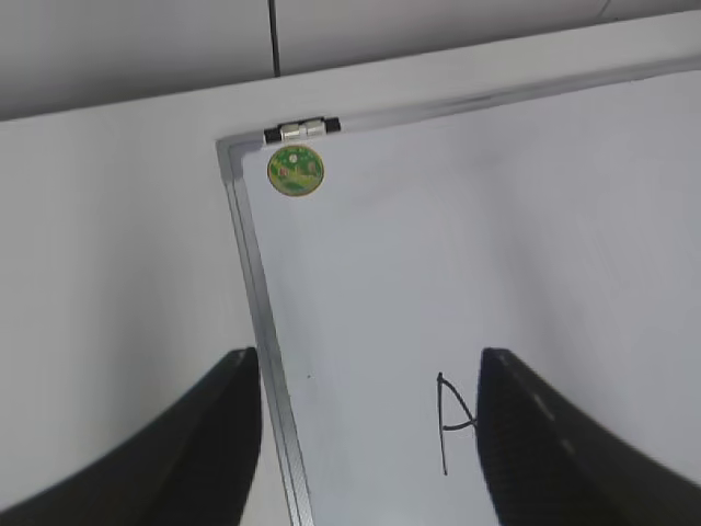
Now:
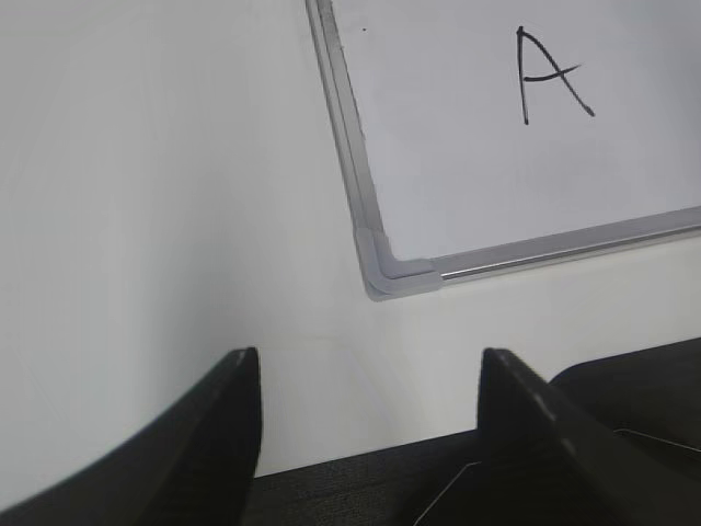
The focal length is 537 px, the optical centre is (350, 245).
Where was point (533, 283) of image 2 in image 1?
out of view
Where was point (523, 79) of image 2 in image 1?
[442, 428]
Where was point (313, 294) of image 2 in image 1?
out of view
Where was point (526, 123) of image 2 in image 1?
[445, 474]
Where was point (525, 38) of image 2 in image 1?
[444, 386]
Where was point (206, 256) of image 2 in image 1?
out of view
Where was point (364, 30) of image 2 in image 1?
[309, 376]
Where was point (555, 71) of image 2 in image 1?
[469, 420]
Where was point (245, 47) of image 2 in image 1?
hidden
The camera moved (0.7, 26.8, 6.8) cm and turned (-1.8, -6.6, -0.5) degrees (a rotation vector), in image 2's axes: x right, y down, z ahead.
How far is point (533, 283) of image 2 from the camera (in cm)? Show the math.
Same point in image 1: out of view, so can't triangulate
Estimated depth: about 35.6 cm
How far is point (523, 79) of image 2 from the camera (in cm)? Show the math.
Same point in image 1: (442, 428)
Lens distortion: small
With the camera's turn undone = (442, 428) rotated by (1.8, 6.6, 0.5) degrees = (504, 415)
Shift in y = 415 - 79 = 336 px
Pixels from centre = 415 - 245 = 170 px
Depth = (focal length * move down - pixels from centre * move ahead) / shift = (537 * 26.8 - 170 * 6.8) / 336 = (14391.6 - 1156) / 336 = 13235.6 / 336 = 39.4 cm
